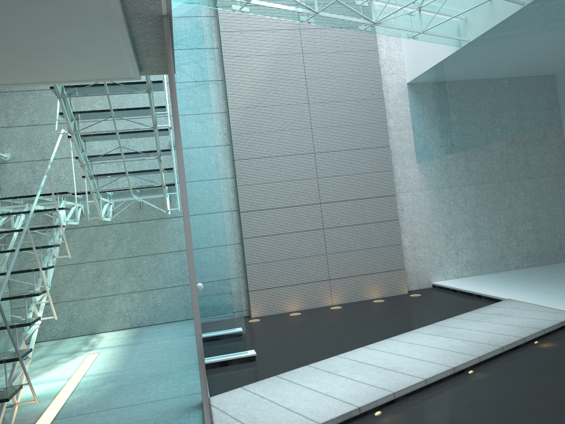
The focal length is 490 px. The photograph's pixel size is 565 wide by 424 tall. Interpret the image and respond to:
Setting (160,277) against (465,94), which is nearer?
(465,94)

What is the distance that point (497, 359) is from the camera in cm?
332

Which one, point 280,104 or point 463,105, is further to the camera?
point 280,104

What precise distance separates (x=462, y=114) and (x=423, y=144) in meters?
0.95

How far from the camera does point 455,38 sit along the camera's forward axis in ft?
16.2

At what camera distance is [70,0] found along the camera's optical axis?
1916mm

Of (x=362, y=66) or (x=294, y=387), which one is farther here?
(x=362, y=66)

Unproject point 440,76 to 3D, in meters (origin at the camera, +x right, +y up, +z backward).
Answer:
(1.84, 1.38, -5.71)

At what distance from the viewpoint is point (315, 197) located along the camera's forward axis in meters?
5.97

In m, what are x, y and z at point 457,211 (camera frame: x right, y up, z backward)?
(2.33, -0.22, -6.53)

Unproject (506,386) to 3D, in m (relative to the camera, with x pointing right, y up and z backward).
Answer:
(1.30, -1.11, -2.84)

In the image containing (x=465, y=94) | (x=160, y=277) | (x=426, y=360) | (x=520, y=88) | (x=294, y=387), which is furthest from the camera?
(x=160, y=277)

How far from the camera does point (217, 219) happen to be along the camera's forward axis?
13.2 feet

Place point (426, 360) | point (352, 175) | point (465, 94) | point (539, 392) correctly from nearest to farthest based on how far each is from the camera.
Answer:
1. point (539, 392)
2. point (426, 360)
3. point (465, 94)
4. point (352, 175)

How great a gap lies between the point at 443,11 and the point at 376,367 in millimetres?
3596

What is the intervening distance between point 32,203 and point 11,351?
8.01ft

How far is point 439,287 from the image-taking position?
6.21 m

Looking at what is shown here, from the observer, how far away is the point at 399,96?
21.3ft

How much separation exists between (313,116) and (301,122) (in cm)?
18

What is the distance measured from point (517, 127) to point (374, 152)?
6.36 feet

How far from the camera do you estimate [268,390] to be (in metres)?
3.07

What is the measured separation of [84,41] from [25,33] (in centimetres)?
25

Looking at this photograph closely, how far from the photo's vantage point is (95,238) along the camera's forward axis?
5.59 meters
